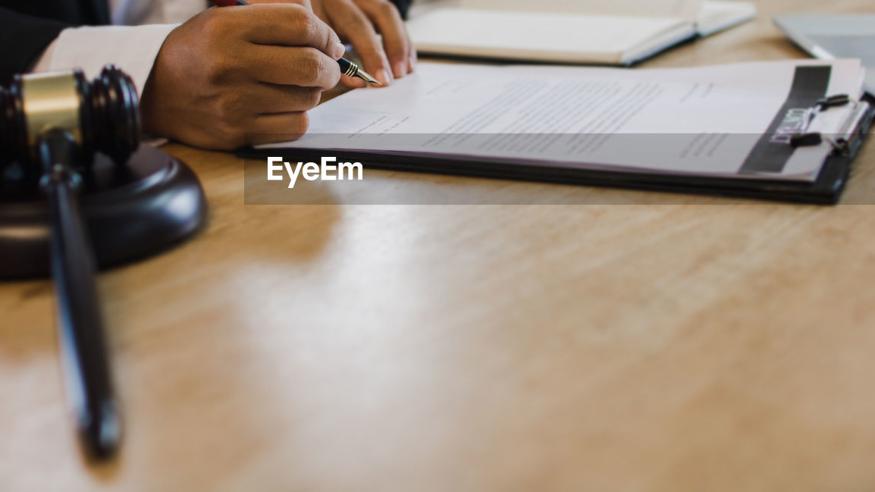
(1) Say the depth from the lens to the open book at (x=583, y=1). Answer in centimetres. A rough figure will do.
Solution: 91 cm
